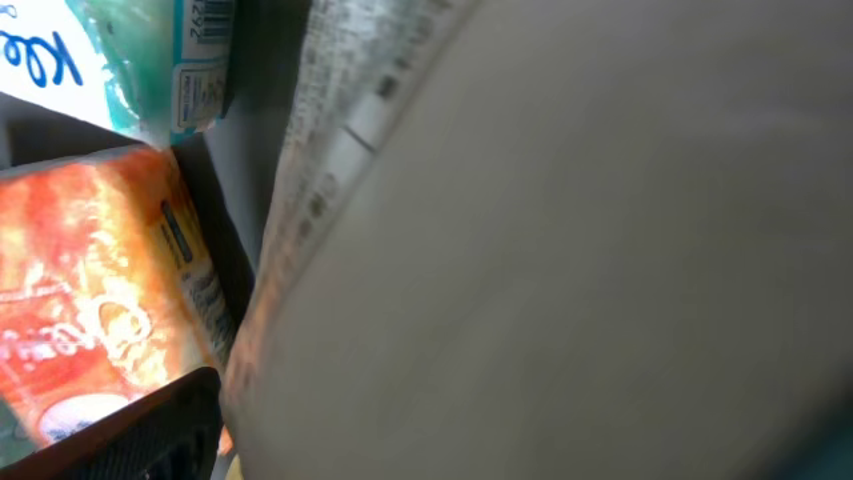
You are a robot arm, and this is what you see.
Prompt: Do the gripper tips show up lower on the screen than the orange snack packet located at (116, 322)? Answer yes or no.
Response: Yes.

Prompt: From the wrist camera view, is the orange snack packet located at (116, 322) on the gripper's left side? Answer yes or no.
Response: Yes.

